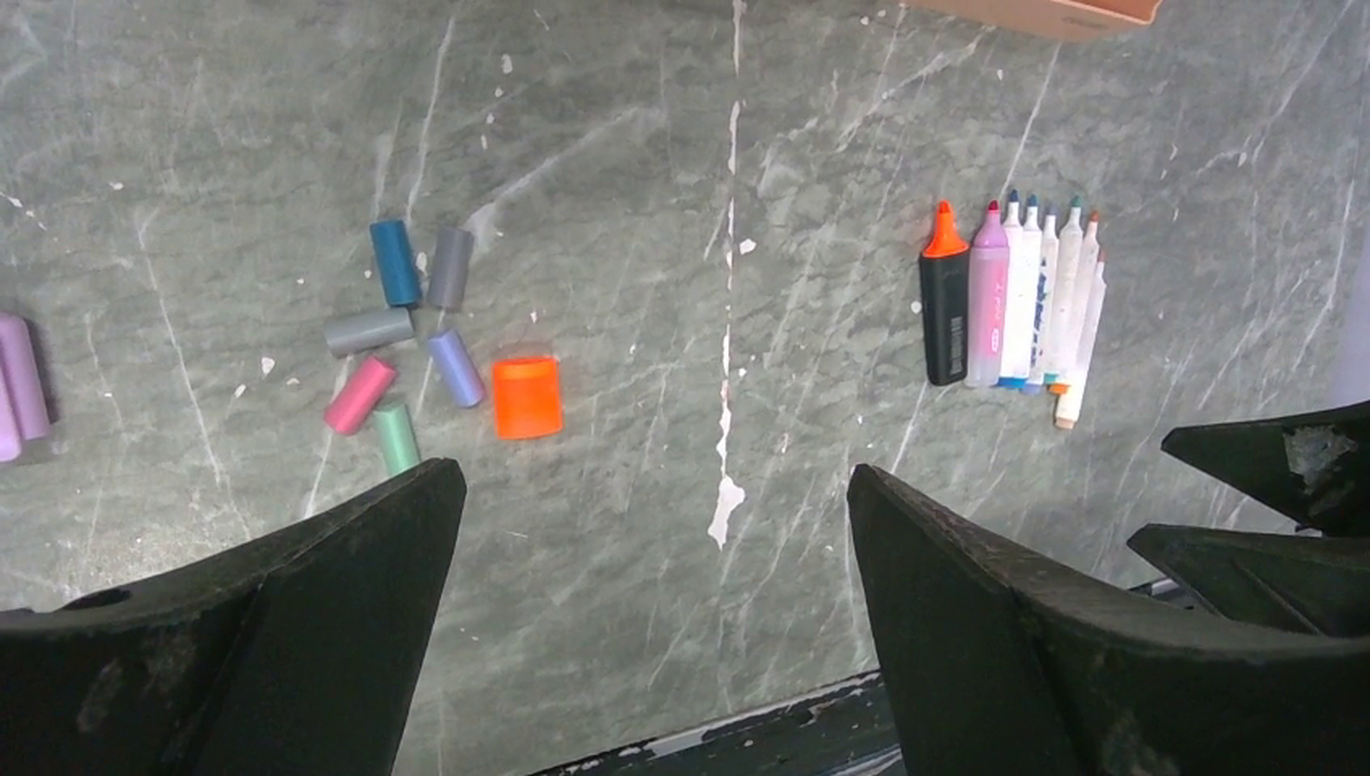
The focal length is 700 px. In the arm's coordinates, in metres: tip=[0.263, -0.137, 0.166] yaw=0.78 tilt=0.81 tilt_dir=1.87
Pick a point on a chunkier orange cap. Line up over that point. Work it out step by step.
Chunkier orange cap: pixel (525, 395)
Where the gripper would land: (510, 371)
Offset right in the image ≈ 0.006 m
Offset up in the image ≈ -0.010 m
Image right, in the arm's axes = (cos(yaw), sin(yaw)) = (cos(0.78), sin(0.78)) = (0.711, 0.703)
Image up, in the arm's axes = (-sin(yaw), cos(yaw)) = (-0.703, 0.711)
Move = offset right × image right + offset up × image up = 0.006 × (0.711, 0.703) + (-0.010) × (-0.703, 0.711) = (0.011, -0.003) m
Target = tip + move = (0.263, -0.137) + (0.011, -0.003) = (0.274, -0.140) m
Distance to move = √(0.011² + (-0.003)²) = 0.011 m
Already lined up (within 0.02 m)? 0.011 < 0.02, so yes
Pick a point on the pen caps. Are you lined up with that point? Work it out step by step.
Pen caps: pixel (456, 366)
Where the gripper would land: (510, 371)
Offset right in the image ≈ -0.020 m
Offset up in the image ≈ 0.003 m
Image right, in the arm's axes = (cos(yaw), sin(yaw)) = (cos(0.78), sin(0.78)) = (0.711, 0.703)
Image up, in the arm's axes = (-sin(yaw), cos(yaw)) = (-0.703, 0.711)
Move = offset right × image right + offset up × image up = -0.020 × (0.711, 0.703) + 0.003 × (-0.703, 0.711) = (-0.016, -0.012) m
Target = tip + move = (0.263, -0.137) + (-0.016, -0.012) = (0.247, -0.149) m
Distance to move = √((-0.016)² + (-0.012)²) = 0.02000 m
Lined up (within 0.02 m)? 0.02000 ≥ 0.02, so no
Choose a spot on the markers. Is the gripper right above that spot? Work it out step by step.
Markers: pixel (1025, 291)
Where the gripper would land: (510, 371)
Offset right in the image ≈ 0.295 m
Offset up in the image ≈ 0.029 m
Image right, in the arm's axes = (cos(yaw), sin(yaw)) = (cos(0.78), sin(0.78)) = (0.711, 0.703)
Image up, in the arm's axes = (-sin(yaw), cos(yaw)) = (-0.703, 0.711)
Move = offset right × image right + offset up × image up = 0.295 × (0.711, 0.703) + 0.029 × (-0.703, 0.711) = (0.189, 0.228) m
Target = tip + move = (0.263, -0.137) + (0.189, 0.228) = (0.452, 0.091) m
Distance to move = √(0.189² + 0.228²) = 0.296 m
Lined up (within 0.02 m)? 0.296 ≥ 0.02, so no
